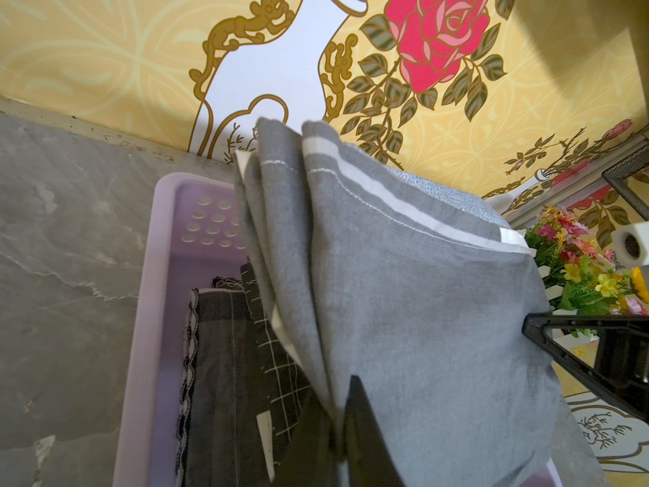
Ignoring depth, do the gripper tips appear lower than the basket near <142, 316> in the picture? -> yes
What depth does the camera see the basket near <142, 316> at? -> ~0.128m
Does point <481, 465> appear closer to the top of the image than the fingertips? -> no
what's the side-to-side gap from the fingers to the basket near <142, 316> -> 0.090m left
